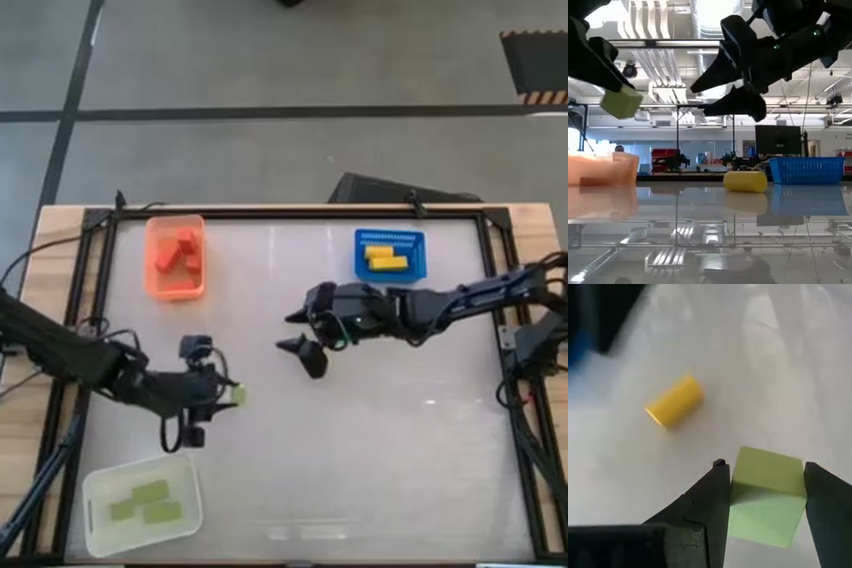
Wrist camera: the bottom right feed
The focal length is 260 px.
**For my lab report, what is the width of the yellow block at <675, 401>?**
Roughly 3.6 centimeters.

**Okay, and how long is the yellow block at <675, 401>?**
Roughly 6.7 centimeters.

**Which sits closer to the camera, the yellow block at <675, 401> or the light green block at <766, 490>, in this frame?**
The light green block.

